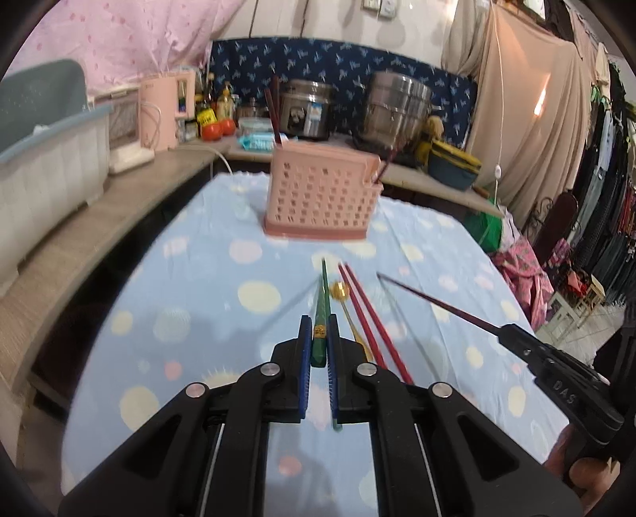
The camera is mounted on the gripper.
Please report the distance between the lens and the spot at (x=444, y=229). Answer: Approx. 22.3 in
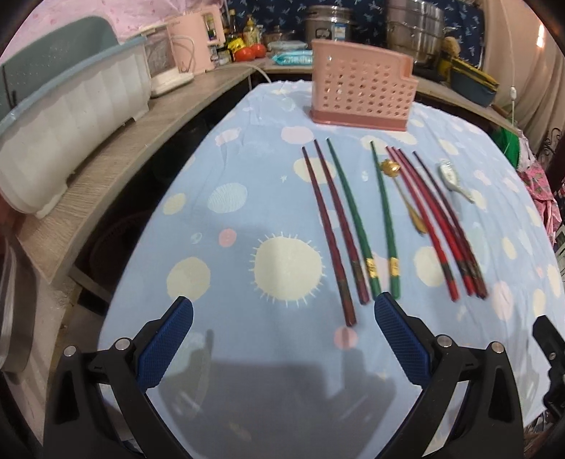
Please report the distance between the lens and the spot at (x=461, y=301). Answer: Approx. 6.2 in
